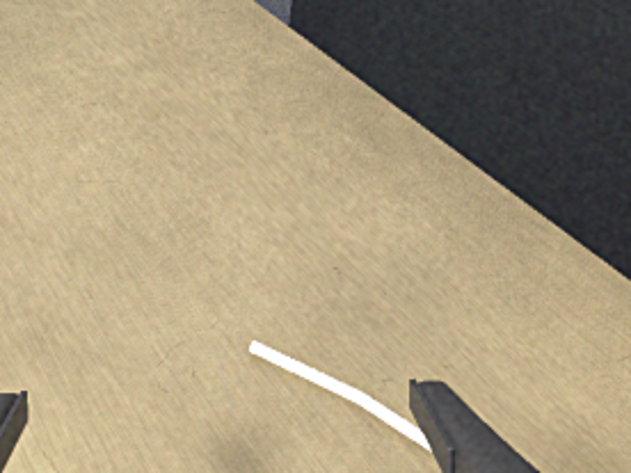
Q1. How far is pixel [174, 343] from pixel [197, 371] (m)? Number only.
A1. 0.014

Q2. Estimate the camera's range to pixel [174, 343]. (Unit: m) Number only.
A2. 0.262

Q3. Is it pixel [357, 195] or pixel [197, 371] that's farther from the camera?
A3. pixel [357, 195]

